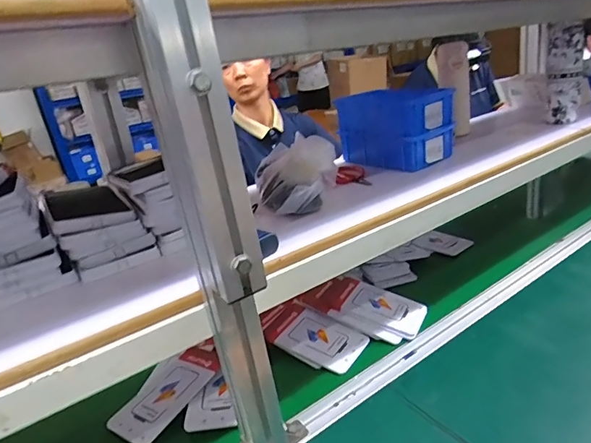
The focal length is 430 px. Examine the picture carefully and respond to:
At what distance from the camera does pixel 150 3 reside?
30.2cm

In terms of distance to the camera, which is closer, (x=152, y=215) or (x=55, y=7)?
(x=55, y=7)

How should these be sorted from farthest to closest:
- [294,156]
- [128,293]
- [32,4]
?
[294,156], [128,293], [32,4]

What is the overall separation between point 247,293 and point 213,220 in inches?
2.96

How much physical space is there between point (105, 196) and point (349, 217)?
0.362 m

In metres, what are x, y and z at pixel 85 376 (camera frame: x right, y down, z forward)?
(-0.187, 0.139, 0.407)

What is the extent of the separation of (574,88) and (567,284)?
1.386 ft

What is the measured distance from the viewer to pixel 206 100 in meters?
0.331

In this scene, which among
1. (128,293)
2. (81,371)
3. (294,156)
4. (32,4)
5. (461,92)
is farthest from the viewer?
(461,92)

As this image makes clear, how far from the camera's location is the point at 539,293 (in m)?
0.743

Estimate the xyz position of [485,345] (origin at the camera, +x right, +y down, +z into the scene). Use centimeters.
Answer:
(28.4, 18.6, 62.5)

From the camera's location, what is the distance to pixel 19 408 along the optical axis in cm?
38.9

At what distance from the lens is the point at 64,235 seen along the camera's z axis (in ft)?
1.692

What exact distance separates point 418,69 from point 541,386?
150.7 cm

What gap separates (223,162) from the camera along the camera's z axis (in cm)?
35.1

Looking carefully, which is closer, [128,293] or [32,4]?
[32,4]

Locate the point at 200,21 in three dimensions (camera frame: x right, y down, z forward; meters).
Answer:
(-0.067, -0.142, 0.315)

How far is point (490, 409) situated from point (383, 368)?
0.159 m

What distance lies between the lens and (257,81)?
1264 millimetres

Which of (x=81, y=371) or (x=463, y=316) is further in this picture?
(x=463, y=316)

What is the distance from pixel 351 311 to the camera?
0.716 metres

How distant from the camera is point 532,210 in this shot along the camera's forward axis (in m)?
1.124

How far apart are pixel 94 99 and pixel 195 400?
441 millimetres
